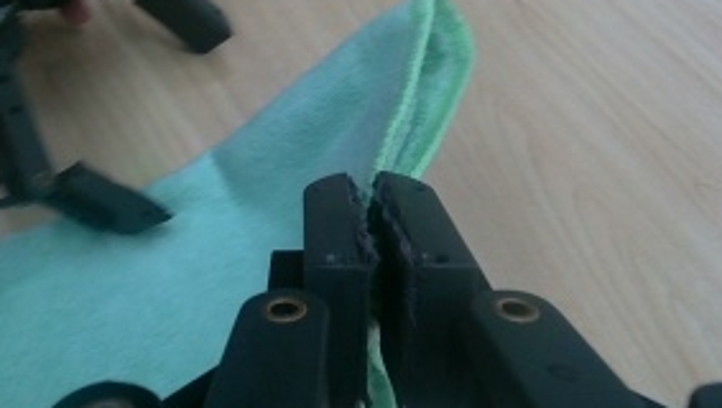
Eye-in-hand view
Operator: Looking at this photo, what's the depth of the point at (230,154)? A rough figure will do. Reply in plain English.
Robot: Looks like 22 centimeters.
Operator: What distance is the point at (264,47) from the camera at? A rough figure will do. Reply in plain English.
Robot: About 26 centimeters from the camera.
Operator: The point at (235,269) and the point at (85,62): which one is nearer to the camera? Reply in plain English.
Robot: Should be the point at (235,269).
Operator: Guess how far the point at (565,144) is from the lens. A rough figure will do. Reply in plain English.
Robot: About 26 centimeters from the camera.
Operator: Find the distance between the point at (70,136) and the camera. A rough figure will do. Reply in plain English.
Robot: About 23 centimeters.
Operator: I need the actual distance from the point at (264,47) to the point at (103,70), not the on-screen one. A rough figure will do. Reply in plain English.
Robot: Around 8 centimeters.
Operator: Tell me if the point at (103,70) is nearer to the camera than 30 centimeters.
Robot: Yes.
